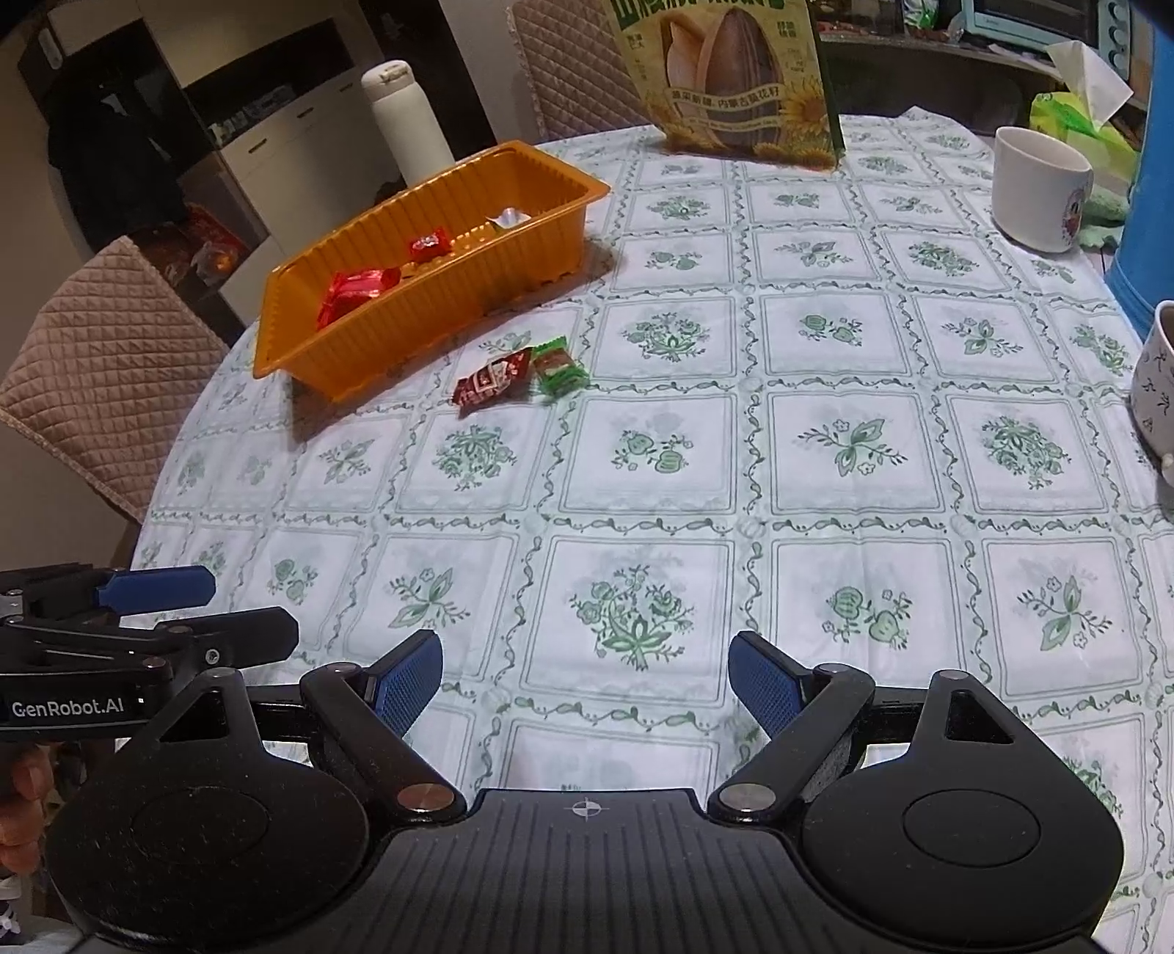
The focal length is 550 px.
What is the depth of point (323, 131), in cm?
199.7
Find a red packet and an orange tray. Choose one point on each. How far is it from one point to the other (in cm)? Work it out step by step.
Red packet: at (499, 376), depth ≈ 31.1 cm
Orange tray: at (491, 266), depth ≈ 33.9 cm
Difference in the image plane ≈ 8.6 cm
Depth difference = 33.9 - 31.1 = 2.8 cm
Straight-line distance = √(difference in the image plane² + depth difference²) = √(8.6² + 2.8²) = 9.0 cm
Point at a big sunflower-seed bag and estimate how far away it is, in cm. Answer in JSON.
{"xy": [727, 74], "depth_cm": 35.8}
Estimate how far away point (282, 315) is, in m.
0.380
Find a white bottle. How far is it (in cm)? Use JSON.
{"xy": [401, 107], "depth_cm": 48.3}
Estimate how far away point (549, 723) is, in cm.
21.0
